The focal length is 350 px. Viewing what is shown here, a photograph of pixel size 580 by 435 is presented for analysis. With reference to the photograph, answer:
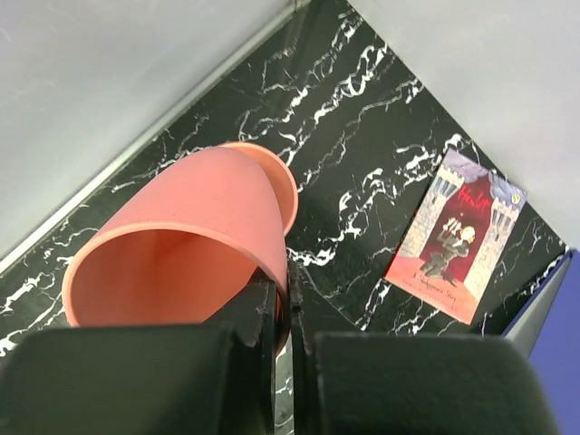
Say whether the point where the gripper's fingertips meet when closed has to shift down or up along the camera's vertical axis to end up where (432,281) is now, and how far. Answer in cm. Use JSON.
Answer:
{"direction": "down", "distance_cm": 5.9}

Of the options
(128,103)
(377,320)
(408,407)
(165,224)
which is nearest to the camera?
(408,407)

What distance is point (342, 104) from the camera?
0.454 meters

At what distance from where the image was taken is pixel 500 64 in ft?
1.202

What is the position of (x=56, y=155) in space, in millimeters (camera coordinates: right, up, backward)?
(-223, 62, -333)

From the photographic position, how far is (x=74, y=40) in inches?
9.51

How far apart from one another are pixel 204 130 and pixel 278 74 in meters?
0.118

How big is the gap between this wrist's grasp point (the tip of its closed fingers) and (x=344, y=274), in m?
0.308

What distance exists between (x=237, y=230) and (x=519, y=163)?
467 mm

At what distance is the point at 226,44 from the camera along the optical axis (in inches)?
16.57

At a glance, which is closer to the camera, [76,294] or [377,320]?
[76,294]

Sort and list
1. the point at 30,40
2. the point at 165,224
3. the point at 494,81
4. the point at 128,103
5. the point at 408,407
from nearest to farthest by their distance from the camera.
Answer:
the point at 408,407
the point at 165,224
the point at 30,40
the point at 128,103
the point at 494,81

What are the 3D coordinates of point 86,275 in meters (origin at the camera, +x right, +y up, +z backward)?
(-0.070, -0.019, -0.120)

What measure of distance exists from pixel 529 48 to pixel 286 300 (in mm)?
367

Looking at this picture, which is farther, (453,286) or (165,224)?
(453,286)

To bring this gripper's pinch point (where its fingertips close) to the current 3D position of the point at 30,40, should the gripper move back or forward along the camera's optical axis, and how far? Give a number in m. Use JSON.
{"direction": "forward", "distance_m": 0.066}

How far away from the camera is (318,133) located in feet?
1.469

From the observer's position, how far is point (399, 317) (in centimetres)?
45.4

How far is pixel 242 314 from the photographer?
8.6 centimetres

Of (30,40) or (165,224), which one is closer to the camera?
(165,224)

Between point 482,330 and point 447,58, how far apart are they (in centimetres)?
35.2

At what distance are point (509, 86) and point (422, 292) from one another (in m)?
0.258

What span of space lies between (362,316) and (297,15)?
1.523 ft

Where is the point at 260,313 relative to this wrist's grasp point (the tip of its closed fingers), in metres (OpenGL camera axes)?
(-0.005, -0.003, 0.064)

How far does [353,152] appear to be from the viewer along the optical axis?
0.454 metres

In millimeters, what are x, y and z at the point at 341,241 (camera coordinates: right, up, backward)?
(63, -26, -447)

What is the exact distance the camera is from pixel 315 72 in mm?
451
